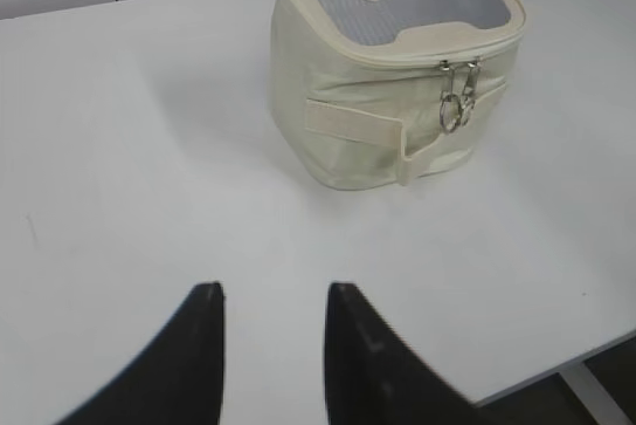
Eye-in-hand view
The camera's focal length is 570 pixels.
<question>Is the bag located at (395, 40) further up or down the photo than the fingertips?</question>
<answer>up</answer>
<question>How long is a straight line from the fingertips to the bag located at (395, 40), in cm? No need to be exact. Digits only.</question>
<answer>31</answer>
